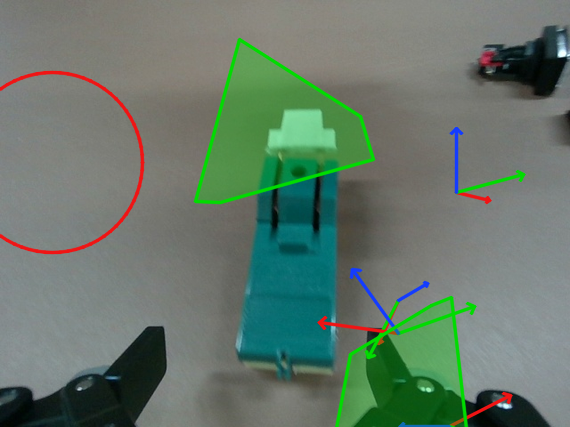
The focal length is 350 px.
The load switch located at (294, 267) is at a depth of 17.1 cm.
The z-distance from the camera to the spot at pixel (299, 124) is 20.0 cm.
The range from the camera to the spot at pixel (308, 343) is 15.1 cm.
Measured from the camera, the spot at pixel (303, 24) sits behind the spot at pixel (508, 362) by 20.2 cm.
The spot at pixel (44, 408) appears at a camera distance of 10.2 cm.
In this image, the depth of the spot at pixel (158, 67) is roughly 33.7 cm.
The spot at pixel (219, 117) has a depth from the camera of 28.7 cm.
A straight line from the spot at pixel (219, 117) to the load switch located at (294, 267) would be 16.9 cm long.
